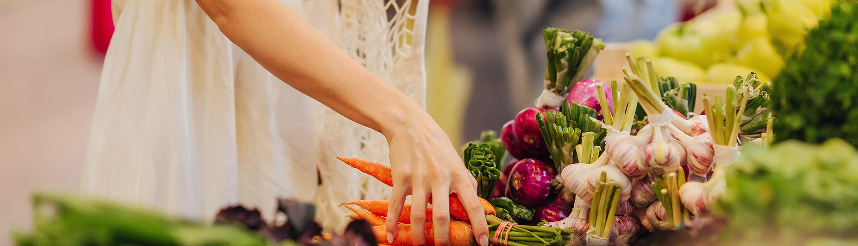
Depth-wise, of the carrot near 388,180 and the spot at pixel 292,159, the nearer is the carrot near 388,180.
The photo places the red onion near 530,182 at a depth of 74.4 cm.
The distance between the camera and the spot at pixel 768,53 comes out to 102.1 cm.
